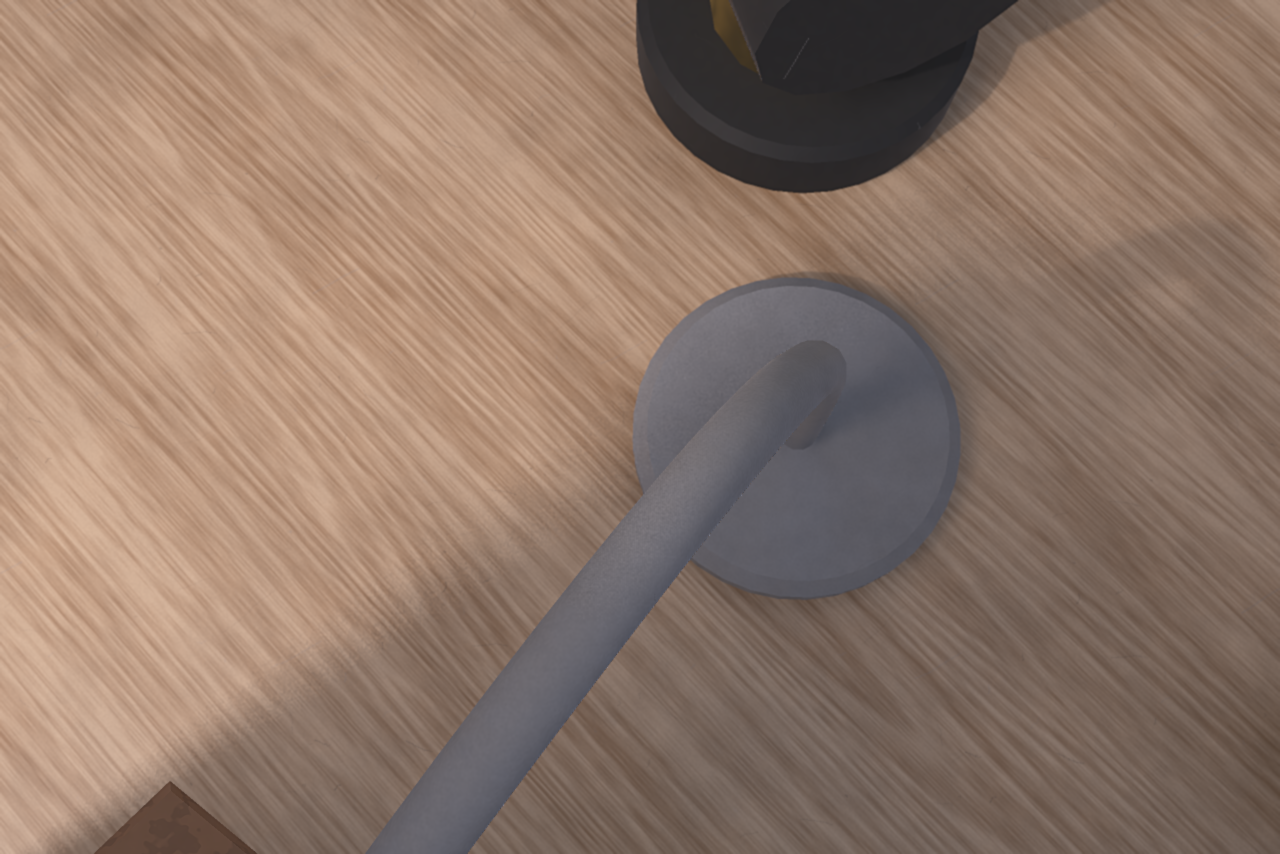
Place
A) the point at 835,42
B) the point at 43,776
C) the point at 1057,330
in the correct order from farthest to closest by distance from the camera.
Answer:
the point at 1057,330 → the point at 43,776 → the point at 835,42

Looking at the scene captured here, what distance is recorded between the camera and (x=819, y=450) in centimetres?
46.0

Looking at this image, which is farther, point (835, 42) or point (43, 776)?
point (43, 776)

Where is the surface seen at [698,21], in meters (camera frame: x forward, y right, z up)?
(0.478, 0.021, 0.144)

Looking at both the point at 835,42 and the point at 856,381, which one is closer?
the point at 835,42

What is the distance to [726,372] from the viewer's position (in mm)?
466

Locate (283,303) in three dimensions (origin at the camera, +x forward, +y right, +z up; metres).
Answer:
(0.490, -0.130, 0.045)

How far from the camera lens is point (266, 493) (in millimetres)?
474

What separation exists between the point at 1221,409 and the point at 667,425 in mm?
200

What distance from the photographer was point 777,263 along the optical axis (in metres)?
0.495

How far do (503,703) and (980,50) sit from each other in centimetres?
38.1

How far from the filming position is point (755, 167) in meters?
0.482

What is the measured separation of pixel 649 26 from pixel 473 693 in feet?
0.792

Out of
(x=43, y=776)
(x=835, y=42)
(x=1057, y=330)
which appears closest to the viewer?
(x=835, y=42)

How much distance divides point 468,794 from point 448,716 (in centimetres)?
24.3

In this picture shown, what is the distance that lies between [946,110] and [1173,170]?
0.295 ft

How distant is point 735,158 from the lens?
48.1 cm

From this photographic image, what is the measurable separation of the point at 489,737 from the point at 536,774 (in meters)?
0.241

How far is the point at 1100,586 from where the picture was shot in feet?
1.536

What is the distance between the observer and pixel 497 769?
220mm

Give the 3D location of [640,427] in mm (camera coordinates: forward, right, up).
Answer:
(464, 0, 0)

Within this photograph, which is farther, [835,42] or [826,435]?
[826,435]

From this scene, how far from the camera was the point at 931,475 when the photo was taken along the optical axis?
45.9 centimetres
